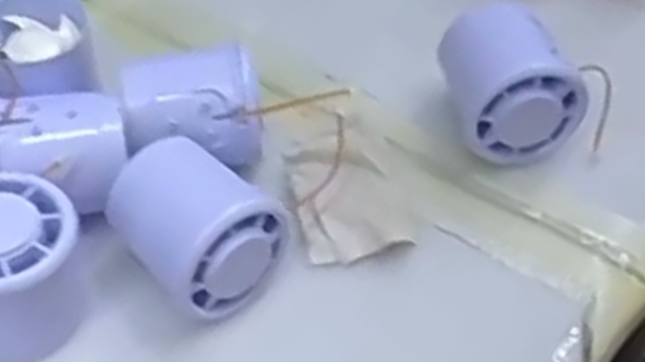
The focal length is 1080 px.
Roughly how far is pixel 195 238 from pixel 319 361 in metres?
0.075

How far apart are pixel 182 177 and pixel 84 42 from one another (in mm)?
99

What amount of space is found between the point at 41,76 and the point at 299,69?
0.456 ft

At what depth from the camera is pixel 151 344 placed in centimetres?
44.0

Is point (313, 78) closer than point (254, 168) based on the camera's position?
No

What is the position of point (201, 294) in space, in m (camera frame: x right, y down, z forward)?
(-0.047, 0.044, 0.421)

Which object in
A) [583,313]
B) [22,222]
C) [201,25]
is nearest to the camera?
[22,222]

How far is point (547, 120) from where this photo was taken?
1.613 ft

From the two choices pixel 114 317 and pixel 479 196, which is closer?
pixel 114 317

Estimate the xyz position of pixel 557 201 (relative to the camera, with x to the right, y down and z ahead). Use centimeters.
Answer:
(10.7, 0.9, 49.5)

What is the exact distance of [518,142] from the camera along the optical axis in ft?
1.628

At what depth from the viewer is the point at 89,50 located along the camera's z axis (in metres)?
0.491

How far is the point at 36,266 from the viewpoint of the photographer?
1.286 feet

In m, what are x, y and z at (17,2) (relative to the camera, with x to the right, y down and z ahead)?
(-0.136, -0.080, 0.483)

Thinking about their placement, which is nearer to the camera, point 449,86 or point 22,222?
point 22,222

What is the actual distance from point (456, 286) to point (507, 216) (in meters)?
0.047

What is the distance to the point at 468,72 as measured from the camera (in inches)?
20.34

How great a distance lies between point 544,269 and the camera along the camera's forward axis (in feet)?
1.538

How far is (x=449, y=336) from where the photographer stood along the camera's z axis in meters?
0.448

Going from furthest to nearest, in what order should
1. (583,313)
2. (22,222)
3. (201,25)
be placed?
(201,25) → (583,313) → (22,222)

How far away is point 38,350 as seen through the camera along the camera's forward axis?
1.409 ft

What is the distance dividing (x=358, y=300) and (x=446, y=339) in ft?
0.131

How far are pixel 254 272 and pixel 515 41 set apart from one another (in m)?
0.170
